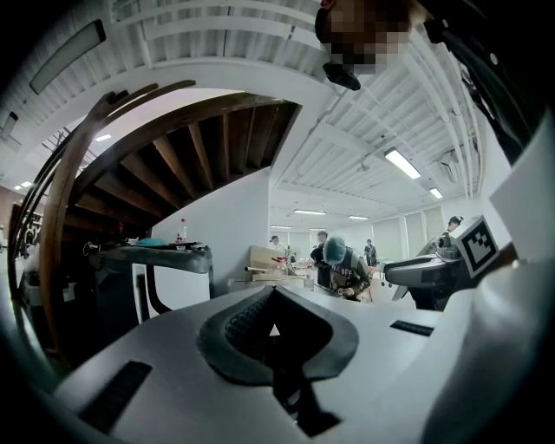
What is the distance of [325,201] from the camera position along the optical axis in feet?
12.91

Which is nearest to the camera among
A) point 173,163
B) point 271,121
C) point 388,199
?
point 173,163

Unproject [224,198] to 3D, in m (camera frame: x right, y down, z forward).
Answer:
(-0.782, -0.359, 1.885)

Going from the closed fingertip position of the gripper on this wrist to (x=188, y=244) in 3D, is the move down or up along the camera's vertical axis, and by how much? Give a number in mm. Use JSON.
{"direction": "down", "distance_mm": 83}

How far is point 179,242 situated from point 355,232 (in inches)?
237.80

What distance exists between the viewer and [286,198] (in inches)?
149.41

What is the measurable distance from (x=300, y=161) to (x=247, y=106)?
1.56 meters

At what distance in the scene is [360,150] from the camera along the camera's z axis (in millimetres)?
1504

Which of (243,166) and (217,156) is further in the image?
(243,166)

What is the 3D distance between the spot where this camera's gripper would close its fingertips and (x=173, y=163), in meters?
1.40

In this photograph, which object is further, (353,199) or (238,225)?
(353,199)

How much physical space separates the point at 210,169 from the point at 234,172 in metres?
0.44

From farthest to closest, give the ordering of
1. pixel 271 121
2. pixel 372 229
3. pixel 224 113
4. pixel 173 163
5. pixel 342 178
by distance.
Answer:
pixel 372 229
pixel 342 178
pixel 271 121
pixel 173 163
pixel 224 113

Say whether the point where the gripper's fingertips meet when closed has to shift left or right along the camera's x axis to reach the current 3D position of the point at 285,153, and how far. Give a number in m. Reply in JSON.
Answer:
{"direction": "right", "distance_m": 0.129}

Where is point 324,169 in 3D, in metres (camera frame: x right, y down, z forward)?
(0.975, -1.046, 2.416)

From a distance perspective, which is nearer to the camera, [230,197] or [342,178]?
[230,197]

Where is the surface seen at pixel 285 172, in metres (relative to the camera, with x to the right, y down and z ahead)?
(0.170, -0.859, 2.167)

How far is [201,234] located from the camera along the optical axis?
170.6 centimetres

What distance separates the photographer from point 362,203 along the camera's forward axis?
12.642ft

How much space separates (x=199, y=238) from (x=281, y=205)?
3158mm

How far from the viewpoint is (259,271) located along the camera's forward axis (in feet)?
4.30

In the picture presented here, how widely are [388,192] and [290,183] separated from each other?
288.1 centimetres

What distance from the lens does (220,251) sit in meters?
1.77

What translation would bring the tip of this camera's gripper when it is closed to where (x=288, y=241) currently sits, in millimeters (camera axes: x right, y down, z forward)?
(525, 792, 5420)

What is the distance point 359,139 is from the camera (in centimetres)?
151.4

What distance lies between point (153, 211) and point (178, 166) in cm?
73.8

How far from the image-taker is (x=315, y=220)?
526.3 centimetres
